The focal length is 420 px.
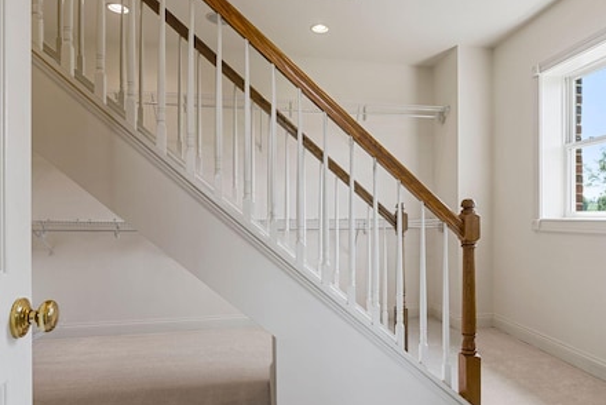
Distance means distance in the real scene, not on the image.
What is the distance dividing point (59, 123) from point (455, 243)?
307cm

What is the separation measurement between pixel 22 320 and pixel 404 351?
1.37m

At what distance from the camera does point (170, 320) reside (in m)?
3.91

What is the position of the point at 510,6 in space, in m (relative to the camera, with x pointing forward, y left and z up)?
(2.90, -1.48, 1.40)

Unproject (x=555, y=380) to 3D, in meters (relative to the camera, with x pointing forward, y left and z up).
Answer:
(2.42, -1.56, -1.10)

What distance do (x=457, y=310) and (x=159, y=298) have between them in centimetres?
265

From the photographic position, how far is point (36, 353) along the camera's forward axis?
3373 mm

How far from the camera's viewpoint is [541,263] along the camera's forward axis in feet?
9.85

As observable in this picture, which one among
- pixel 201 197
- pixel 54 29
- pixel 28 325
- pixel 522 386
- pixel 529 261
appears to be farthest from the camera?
pixel 54 29

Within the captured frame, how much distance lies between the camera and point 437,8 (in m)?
3.01

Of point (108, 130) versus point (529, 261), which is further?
point (529, 261)

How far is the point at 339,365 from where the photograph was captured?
1672mm

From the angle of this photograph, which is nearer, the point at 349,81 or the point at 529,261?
the point at 529,261

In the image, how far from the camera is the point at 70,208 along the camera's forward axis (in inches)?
150

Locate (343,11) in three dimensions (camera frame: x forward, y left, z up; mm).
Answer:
(3147, -312, 1409)

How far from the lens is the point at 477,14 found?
10.00ft

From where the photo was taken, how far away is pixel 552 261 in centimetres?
289

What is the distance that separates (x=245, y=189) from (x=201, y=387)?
1557 millimetres

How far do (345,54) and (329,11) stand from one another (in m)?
0.80

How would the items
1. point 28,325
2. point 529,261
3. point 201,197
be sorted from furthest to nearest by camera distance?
point 529,261 → point 201,197 → point 28,325

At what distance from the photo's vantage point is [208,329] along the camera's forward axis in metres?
3.92

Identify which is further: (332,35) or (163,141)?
(332,35)

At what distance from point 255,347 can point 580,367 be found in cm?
233
